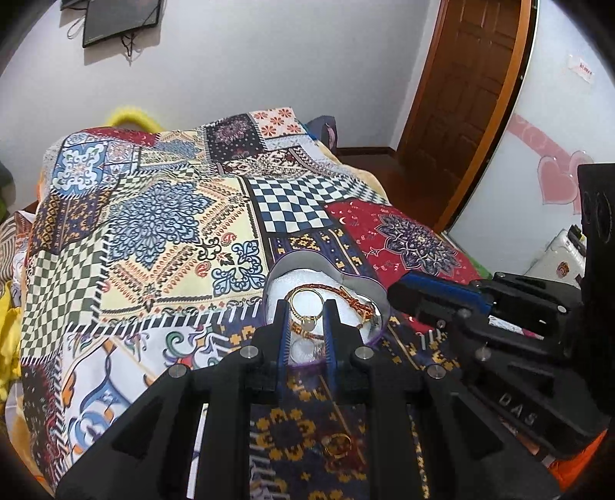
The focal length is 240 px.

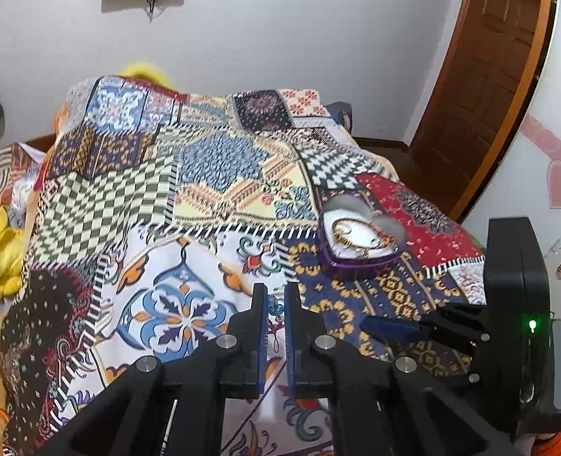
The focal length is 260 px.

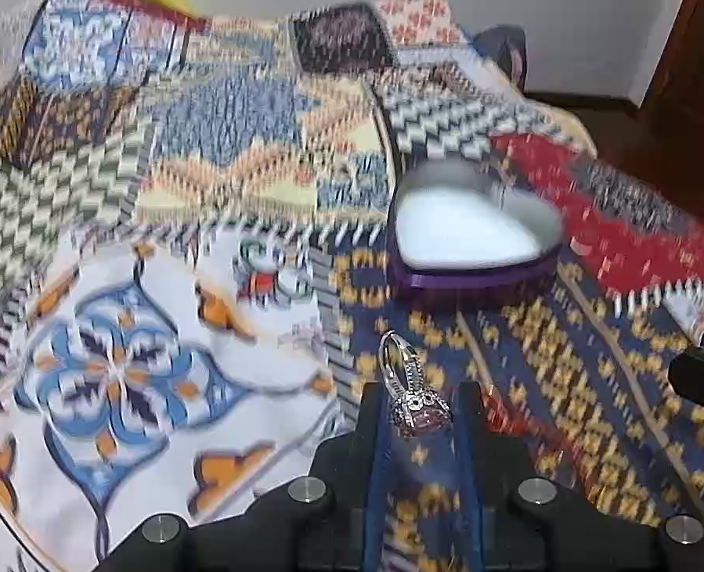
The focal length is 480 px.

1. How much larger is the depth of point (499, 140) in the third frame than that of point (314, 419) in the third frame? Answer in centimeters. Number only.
19
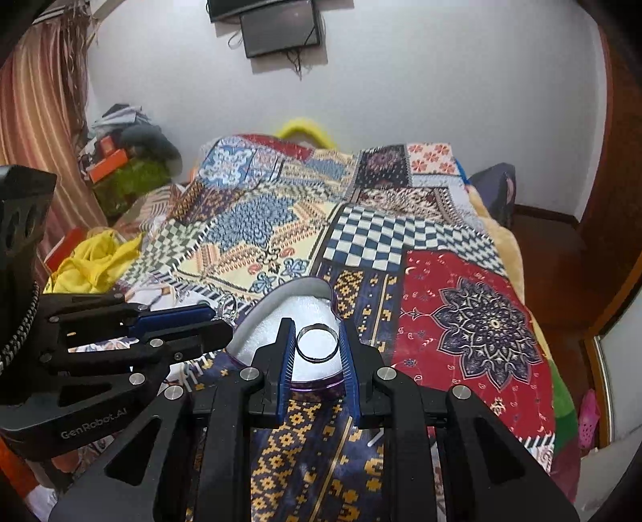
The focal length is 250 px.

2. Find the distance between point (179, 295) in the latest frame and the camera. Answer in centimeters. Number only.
26
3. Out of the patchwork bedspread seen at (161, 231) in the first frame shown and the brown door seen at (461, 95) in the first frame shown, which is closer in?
patchwork bedspread
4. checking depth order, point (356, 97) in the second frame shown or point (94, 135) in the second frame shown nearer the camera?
point (94, 135) in the second frame shown
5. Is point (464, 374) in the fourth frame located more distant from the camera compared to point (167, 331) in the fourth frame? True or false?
True.
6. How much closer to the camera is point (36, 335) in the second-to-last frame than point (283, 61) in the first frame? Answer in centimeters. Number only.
86
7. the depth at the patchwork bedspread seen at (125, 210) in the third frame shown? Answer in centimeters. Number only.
26
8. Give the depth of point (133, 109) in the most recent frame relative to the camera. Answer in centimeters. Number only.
109
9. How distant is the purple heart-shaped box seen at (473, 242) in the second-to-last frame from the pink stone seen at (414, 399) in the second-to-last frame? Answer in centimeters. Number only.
12
